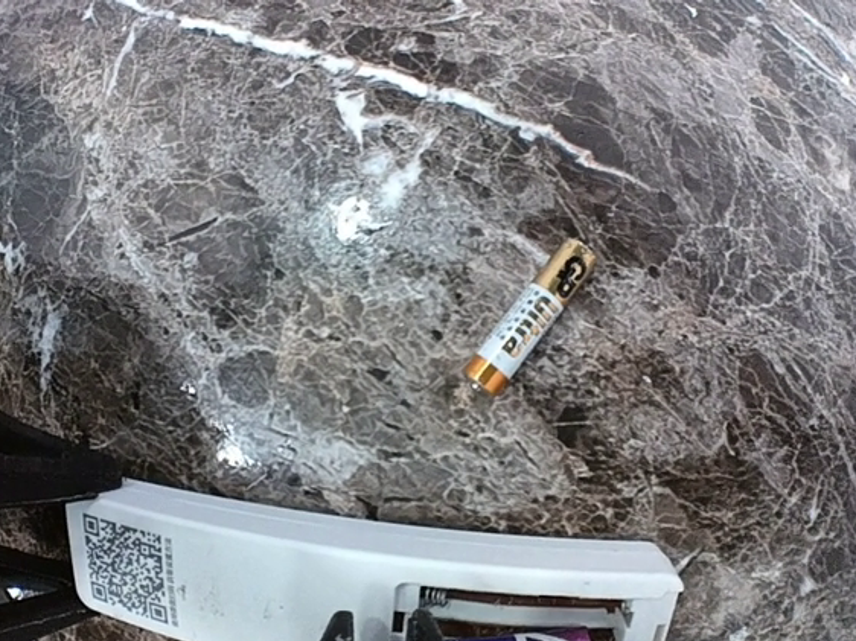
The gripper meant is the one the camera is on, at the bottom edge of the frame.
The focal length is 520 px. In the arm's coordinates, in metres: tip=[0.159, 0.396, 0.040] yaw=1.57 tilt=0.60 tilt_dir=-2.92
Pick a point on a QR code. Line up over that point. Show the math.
QR code: at (130, 559)
Spot straight below the gripper: (386, 619)
Gap right in the image: about -0.063 m
Gap up in the image: about 0.008 m
Image right, in the arm's axes = (cos(yaw), sin(yaw)) = (cos(1.57), sin(1.57)) = (0.001, 1.000)
Image up, in the arm's axes = (-sin(yaw), cos(yaw)) = (-1.000, 0.001)
Move = gap right * image right + gap up * image up = -0.063 * (0.001, 1.000) + 0.008 * (-1.000, 0.001) = (-0.008, -0.063) m
New position = tip + move = (0.159, 0.396) + (-0.008, -0.063) = (0.151, 0.333) m
Distance to move = sqrt((-0.008)^2 + (-0.063)^2) = 0.064 m
Lined up already (within 0.02 m)? 0.064 >= 0.02, so no
